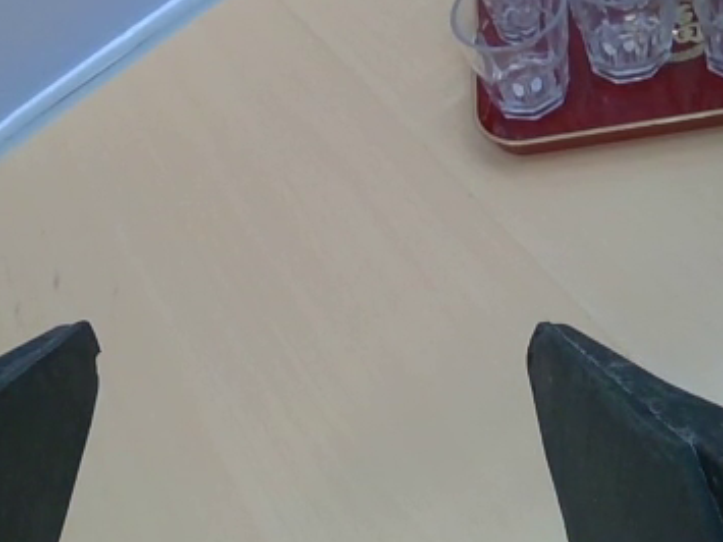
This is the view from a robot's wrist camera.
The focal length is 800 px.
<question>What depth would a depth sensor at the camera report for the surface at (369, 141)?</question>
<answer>The distance between the camera and the surface at (369, 141) comes out to 51.6 cm.</answer>
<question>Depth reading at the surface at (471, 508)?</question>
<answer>From where the picture was taken, the surface at (471, 508) is about 38.2 cm away.</answer>
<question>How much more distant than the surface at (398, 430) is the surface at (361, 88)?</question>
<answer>The range offset of the surface at (361, 88) beyond the surface at (398, 430) is 12.8 cm.</answer>
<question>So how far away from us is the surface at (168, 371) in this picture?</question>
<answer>The surface at (168, 371) appears at a camera distance of 47.8 cm.</answer>
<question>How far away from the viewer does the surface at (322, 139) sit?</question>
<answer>The distance between the lens and the surface at (322, 139) is 53.0 cm.</answer>
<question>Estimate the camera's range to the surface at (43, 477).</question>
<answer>The range from the camera to the surface at (43, 477) is 12.4 cm.</answer>
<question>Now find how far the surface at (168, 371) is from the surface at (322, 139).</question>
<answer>In the real scene, the surface at (322, 139) and the surface at (168, 371) are separated by 18.1 cm, point to point.</answer>
